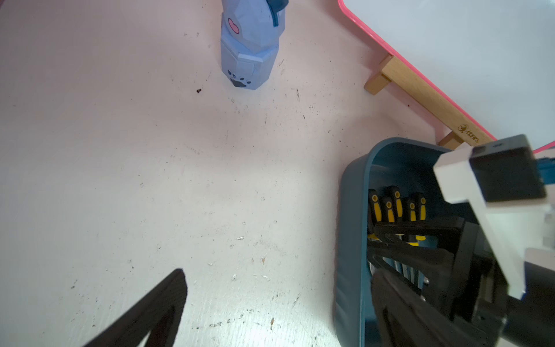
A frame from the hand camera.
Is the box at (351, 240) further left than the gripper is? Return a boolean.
false
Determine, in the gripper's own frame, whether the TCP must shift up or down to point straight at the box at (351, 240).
down
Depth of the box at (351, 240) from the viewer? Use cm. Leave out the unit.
20.9
